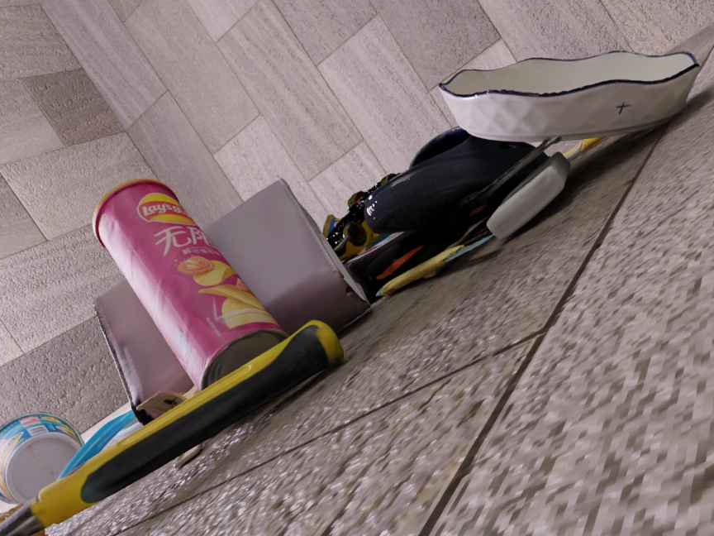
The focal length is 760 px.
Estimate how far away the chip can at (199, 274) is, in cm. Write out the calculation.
Edge pixels: (119, 185), (243, 364)
Actual size parallel to the image plane ≈ 16.2 cm
Apparent size = √((243 - 119)² + (364 - 185)²) = 218 px
Depth = focal length × actual size / apparent size = 760 × 16.2 / 218 = 56.5 cm
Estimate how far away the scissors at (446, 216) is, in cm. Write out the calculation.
Edge pixels: (383, 279), (531, 145)
Actual size parallel to the image plane ≈ 15.7 cm
Apparent size = √((531 - 383)² + (279 - 145)²) = 200 px
Depth = focal length × actual size / apparent size = 760 × 15.7 / 200 = 59.7 cm
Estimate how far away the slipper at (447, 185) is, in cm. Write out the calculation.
Edge pixels: (366, 220), (532, 145)
Actual size parallel to the image plane ≈ 16.1 cm
Apparent size = √((532 - 366)² + (220 - 145)²) = 182 px
Depth = focal length × actual size / apparent size = 760 × 16.1 / 182 = 67.2 cm
